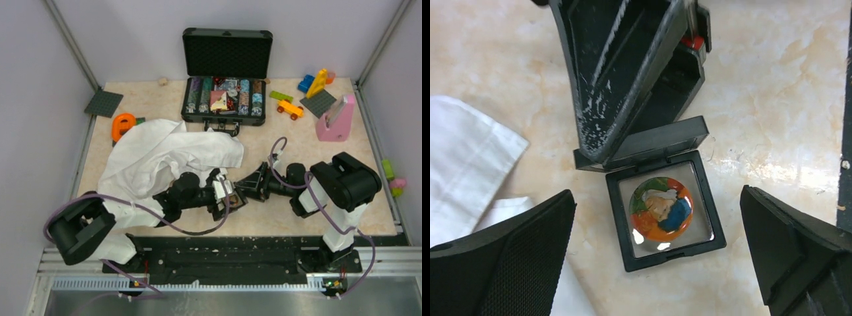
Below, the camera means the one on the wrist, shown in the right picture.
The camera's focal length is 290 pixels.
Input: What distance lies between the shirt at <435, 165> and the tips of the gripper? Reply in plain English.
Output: The distance from the fingertips to the shirt at <435, 165> is 16.6 centimetres.
